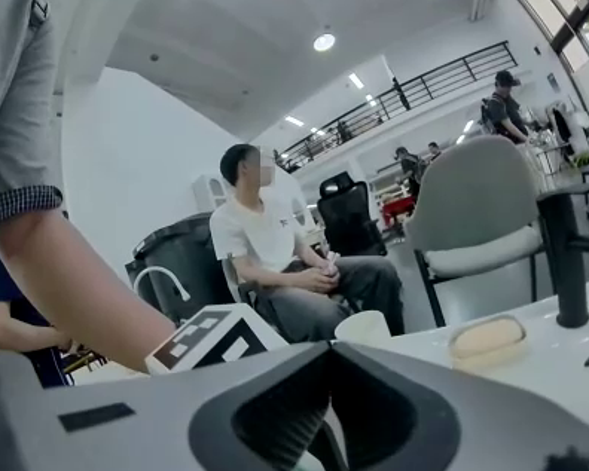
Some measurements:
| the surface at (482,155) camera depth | 0.4 m |
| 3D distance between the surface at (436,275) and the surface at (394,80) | 5.9 m |
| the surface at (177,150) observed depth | 2.7 m |
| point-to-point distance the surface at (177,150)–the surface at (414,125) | 4.7 m |
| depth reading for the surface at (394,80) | 4.5 m |
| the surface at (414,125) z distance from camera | 4.3 m |
